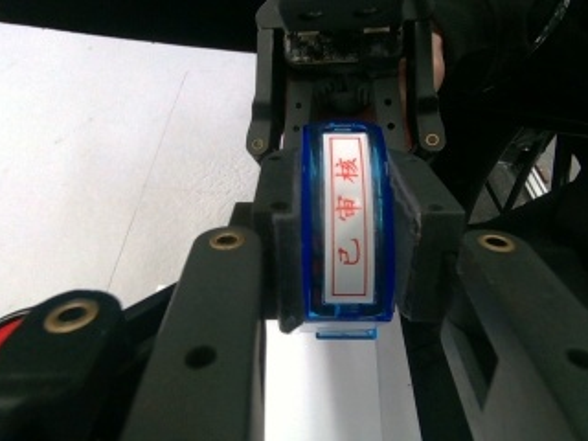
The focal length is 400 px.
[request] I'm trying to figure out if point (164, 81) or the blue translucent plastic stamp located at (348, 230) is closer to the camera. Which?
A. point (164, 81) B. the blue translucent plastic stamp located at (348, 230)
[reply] B
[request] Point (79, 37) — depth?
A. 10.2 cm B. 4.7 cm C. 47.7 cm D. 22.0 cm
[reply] C
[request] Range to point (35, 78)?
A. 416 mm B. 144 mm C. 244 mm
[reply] A
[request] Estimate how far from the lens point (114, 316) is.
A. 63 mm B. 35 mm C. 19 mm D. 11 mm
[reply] A
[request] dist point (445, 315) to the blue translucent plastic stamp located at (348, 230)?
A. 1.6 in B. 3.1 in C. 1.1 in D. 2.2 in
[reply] C
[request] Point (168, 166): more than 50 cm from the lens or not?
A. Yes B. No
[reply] B
